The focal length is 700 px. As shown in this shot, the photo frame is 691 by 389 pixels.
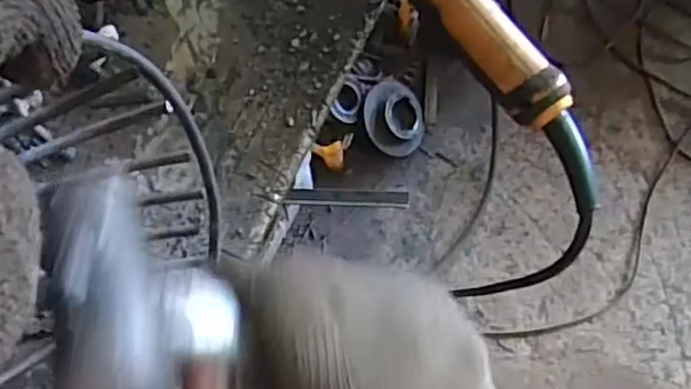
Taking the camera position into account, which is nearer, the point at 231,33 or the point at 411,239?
the point at 231,33

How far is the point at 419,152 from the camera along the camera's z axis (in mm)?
1293

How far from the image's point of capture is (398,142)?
124.7 centimetres

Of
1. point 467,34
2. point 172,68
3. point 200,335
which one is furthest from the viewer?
point 172,68

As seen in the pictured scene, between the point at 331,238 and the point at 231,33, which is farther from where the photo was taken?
the point at 331,238

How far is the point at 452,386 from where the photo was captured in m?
0.251

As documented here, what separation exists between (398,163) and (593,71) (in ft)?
1.386

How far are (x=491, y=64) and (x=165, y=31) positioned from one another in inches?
7.34

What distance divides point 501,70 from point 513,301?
3.227 feet

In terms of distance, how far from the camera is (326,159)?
1198mm

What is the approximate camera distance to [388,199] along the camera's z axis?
103.6 centimetres

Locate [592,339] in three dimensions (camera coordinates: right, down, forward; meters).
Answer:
(0.436, 0.256, 1.246)

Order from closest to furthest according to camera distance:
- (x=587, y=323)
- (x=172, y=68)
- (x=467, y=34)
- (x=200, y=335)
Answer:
(x=200, y=335) < (x=467, y=34) < (x=172, y=68) < (x=587, y=323)

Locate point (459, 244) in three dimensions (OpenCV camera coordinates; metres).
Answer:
(0.207, 0.090, 1.275)

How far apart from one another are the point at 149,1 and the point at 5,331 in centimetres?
32.1

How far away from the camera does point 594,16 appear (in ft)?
4.357

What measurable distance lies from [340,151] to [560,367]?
0.542m

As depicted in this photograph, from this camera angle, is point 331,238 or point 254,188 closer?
point 254,188

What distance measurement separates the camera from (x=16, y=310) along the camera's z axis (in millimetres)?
121

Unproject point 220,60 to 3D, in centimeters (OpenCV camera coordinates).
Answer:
(-7.1, -7.7, 39.9)

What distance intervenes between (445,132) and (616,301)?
43.1 cm

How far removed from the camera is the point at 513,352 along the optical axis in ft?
4.065

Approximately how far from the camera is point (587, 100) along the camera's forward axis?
53.16 inches
